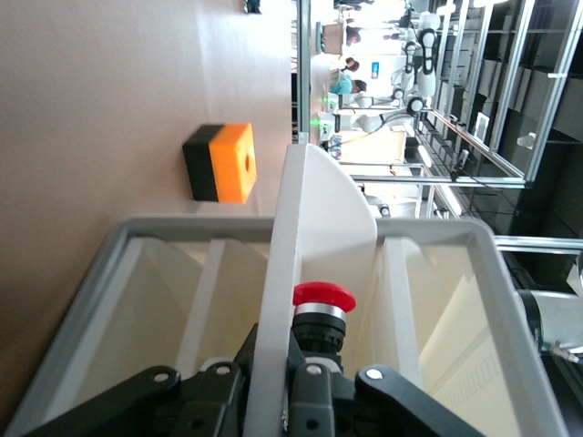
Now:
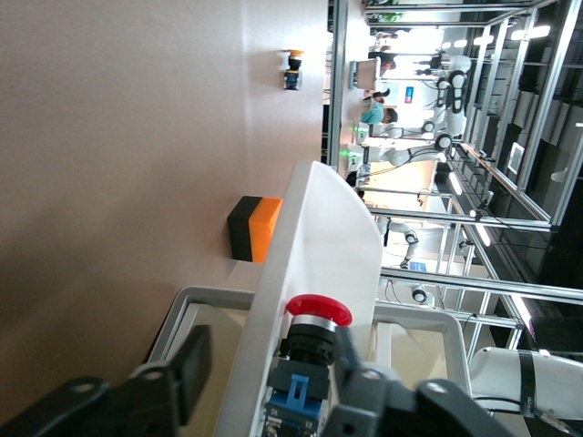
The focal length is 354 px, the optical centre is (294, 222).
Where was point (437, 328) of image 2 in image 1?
[460, 240]
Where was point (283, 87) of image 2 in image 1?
[244, 10]
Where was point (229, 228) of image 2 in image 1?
[185, 161]
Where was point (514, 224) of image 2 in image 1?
[488, 182]
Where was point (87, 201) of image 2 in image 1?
out of view
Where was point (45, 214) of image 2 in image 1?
out of view
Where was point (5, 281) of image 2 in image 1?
out of view
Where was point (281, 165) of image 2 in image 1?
[248, 105]
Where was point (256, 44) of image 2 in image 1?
out of view
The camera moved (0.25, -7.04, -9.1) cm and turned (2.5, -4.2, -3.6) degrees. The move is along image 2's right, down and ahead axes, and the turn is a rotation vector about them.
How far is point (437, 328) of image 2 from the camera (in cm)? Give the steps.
Match in image 1: (460, 240)
Lens distortion: small
Without the rotation = (460, 240) rotated by (-2.5, 4.2, 3.6) degrees = (492, 268)
Shift in y = 268 - 328 = -60 px
Pixels from centre = 268 - 222 = 46 px
Depth = (focal length * move down - pixels from centre * move ahead) / shift = (354 * (-7.04) - 46 * (-9.1)) / (-60) = (-2492.16 - (-418.6)) / (-60) = -2073.56 / (-60) = 34.6 cm
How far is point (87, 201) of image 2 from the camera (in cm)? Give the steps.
Match in image 1: out of view, so can't triangulate
Depth by eye: about 24.7 cm
